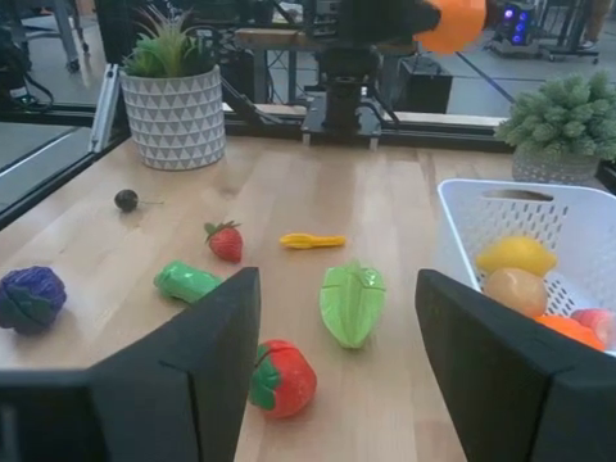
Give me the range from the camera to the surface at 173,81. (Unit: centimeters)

Approximately 51.0 cm.

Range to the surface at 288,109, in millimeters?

773 mm, roughly.

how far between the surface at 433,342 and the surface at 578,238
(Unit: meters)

0.351 m or so.

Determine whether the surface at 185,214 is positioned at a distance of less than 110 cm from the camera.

yes

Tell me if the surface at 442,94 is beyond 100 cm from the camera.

yes

